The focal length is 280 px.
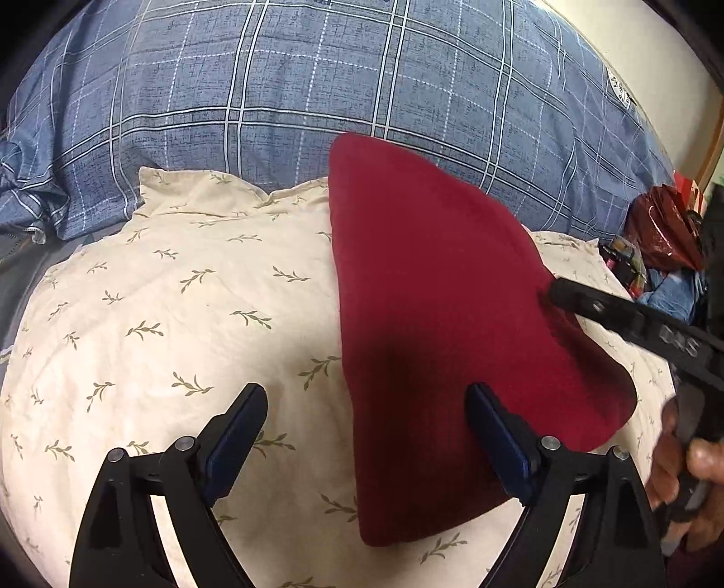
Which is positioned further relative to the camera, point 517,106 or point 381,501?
point 517,106

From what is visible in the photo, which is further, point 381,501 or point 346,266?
point 346,266

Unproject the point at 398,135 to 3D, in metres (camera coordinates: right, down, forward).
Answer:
(0.036, -0.186, 0.256)

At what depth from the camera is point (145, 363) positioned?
0.392ft

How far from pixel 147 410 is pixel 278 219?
0.590ft

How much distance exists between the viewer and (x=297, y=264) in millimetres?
194

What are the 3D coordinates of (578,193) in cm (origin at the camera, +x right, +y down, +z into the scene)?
(36.2, -19.5, 34.0)

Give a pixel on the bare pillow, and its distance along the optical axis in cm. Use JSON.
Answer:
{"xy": [150, 317], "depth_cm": 13.7}

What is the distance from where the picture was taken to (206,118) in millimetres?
190

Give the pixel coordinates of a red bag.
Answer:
(665, 226)

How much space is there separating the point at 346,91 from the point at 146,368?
0.29 m

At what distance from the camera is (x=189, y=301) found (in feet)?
0.50

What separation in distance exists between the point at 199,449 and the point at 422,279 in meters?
0.12

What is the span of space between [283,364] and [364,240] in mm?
81

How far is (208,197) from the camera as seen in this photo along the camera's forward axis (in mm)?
225

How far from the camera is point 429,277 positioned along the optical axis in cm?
13.9

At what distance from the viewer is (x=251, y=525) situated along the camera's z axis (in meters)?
0.09

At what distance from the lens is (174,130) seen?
184 mm

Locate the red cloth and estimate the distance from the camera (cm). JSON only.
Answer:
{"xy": [435, 290], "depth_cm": 13.6}

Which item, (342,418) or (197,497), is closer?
(197,497)
